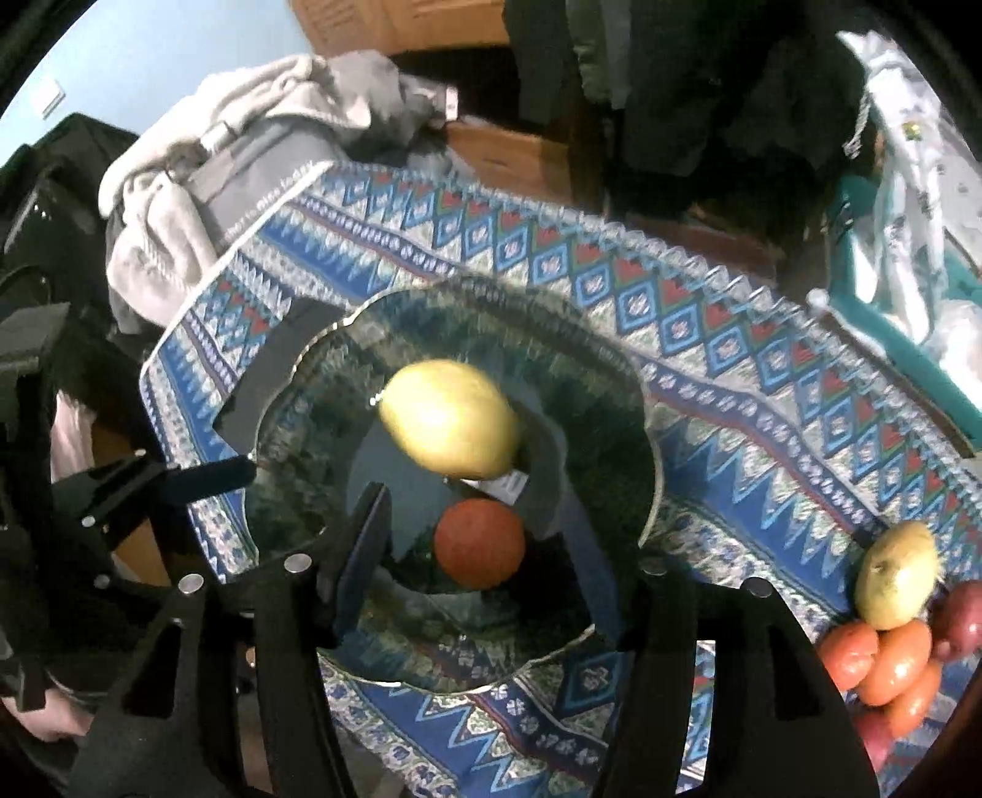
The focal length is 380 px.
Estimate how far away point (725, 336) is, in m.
0.211
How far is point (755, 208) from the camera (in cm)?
44.4
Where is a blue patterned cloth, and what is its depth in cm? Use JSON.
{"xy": [768, 430], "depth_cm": 16.6}
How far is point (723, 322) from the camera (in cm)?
21.5
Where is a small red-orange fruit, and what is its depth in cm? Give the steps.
Position in the image: (480, 544)
Endpoints: (433, 544), (526, 544)
Size in pixels = 526 − 433 = 93 px
Actual size ≈ 4.5 cm
Depth = focal length × actual size ÷ size in pixels = 380 × 4.5 ÷ 93 = 18.4 cm
